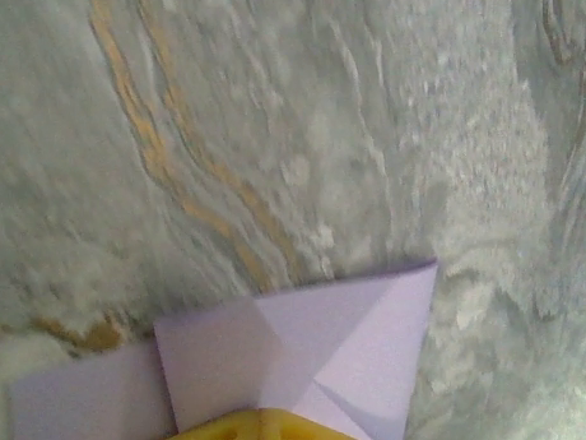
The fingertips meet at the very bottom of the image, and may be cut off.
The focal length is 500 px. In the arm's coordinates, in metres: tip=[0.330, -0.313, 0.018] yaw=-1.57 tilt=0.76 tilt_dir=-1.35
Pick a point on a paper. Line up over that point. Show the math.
Paper: pixel (325, 353)
Where the gripper would land: (248, 432)
Offset right in the image ~ 0.020 m
Offset up in the image ~ 0.010 m
Image right, in the arm's axes = (cos(yaw), sin(yaw)) = (cos(-1.57), sin(-1.57)) = (0.001, -1.000)
Image up, in the arm's axes = (-sin(yaw), cos(yaw)) = (1.000, 0.001)
Move = offset right * image right + offset up * image up = 0.020 * (0.001, -1.000) + 0.010 * (1.000, 0.001) = (0.010, -0.020) m
New position = tip + move = (0.330, -0.313) + (0.010, -0.020) = (0.340, -0.333) m
Length of the move = sqrt(0.010**2 + (-0.020)**2) = 0.022 m
Lined up to begin with (within 0.02 m)? 0.022 >= 0.02, so no
